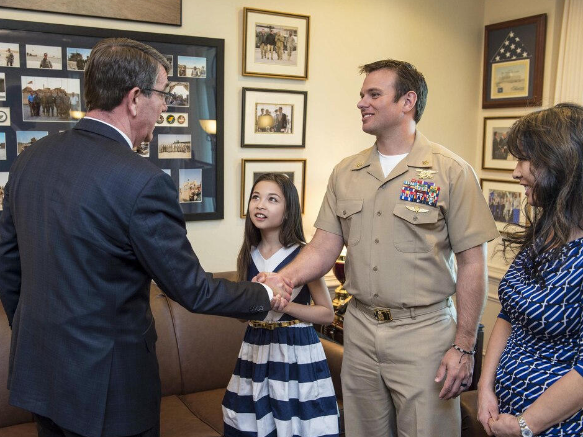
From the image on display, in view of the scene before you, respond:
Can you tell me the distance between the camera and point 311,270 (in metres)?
2.50

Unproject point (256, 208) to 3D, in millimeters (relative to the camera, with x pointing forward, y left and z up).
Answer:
(2623, 156, 43)

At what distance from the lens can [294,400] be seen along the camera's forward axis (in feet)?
8.10

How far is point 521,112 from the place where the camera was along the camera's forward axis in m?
4.21

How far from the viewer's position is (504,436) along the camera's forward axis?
1735 millimetres

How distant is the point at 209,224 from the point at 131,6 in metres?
1.33

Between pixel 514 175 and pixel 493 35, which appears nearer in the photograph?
pixel 514 175

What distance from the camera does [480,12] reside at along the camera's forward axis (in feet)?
14.7

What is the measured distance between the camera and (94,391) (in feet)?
5.39

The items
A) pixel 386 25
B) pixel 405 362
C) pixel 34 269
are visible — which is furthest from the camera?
pixel 386 25

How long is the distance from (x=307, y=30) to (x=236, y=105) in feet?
2.25

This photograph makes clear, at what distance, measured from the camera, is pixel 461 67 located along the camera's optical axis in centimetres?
448

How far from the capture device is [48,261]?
163 centimetres

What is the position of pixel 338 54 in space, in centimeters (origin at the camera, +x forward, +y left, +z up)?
(397, -31, 111)

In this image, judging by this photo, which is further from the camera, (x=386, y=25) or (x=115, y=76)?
(x=386, y=25)

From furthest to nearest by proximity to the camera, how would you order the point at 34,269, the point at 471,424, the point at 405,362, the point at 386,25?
the point at 386,25
the point at 471,424
the point at 405,362
the point at 34,269

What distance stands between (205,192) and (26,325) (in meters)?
1.95

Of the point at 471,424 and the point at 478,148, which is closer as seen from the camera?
the point at 471,424

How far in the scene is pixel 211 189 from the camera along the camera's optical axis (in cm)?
360

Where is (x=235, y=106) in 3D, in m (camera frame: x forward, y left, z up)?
(3.63, 0.35, 0.70)

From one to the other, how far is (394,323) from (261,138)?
184cm

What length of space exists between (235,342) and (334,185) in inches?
52.2

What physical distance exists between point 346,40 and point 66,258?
9.51 feet
